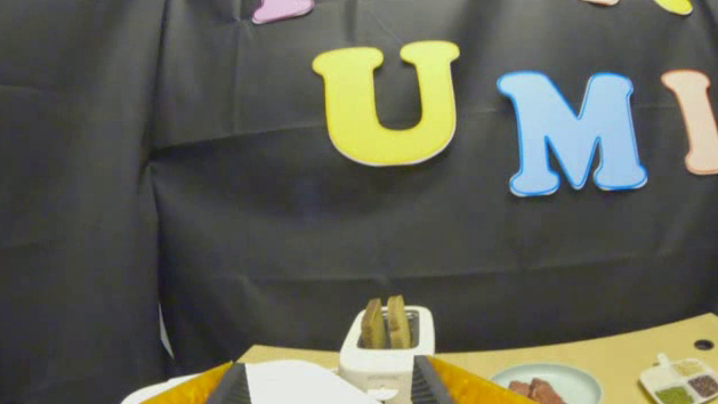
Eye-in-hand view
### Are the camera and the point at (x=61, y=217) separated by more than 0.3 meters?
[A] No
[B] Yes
[B]

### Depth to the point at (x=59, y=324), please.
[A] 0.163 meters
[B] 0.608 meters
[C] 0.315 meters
[B]

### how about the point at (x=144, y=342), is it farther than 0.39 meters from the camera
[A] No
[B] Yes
[B]

